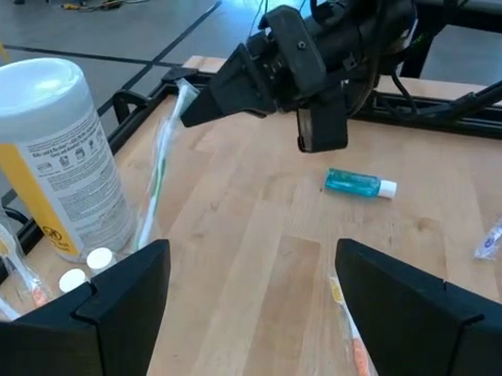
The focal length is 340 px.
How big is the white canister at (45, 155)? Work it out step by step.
True size ≈ 22.2 cm
Endpoints: (11, 64), (84, 259)
Size in the image = √((84 - 11)² + (259 - 64)²) = 208 px
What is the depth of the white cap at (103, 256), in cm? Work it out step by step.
True size ≈ 2.2 cm
Endpoints: (89, 266), (111, 252)
Size in the image = √((111 - 89)² + (266 - 252)²) = 26 px
Distance from the camera = focal length · true size / size in the image = 340 · 2.2 / 26 = 28.8 cm
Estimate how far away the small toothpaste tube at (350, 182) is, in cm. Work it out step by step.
True size ≈ 9.1 cm
Endpoints: (326, 178), (396, 191)
Size in the image = √((396 - 326)² + (191 - 178)²) = 71 px
Distance from the camera = focal length · true size / size in the image = 340 · 9.1 / 71 = 43.6 cm
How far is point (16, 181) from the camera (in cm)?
31.6
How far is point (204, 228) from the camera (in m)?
0.440
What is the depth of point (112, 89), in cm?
247.6
